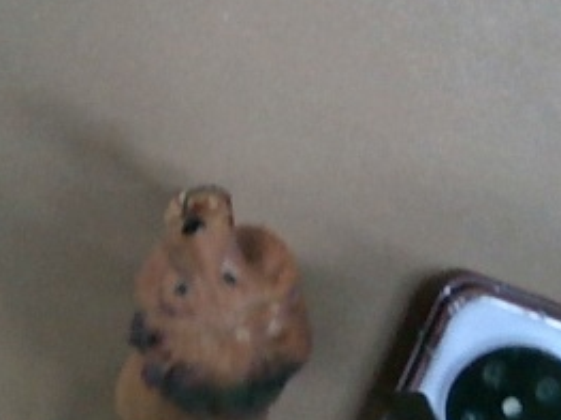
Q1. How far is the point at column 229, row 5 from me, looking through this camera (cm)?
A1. Roughly 18.6 centimeters from the viewpoint.

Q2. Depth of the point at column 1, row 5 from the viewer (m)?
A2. Somewhere near 0.185 meters.

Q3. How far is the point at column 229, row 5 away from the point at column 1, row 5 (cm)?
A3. Around 5.3 centimeters.

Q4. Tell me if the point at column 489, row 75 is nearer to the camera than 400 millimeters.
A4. Yes.

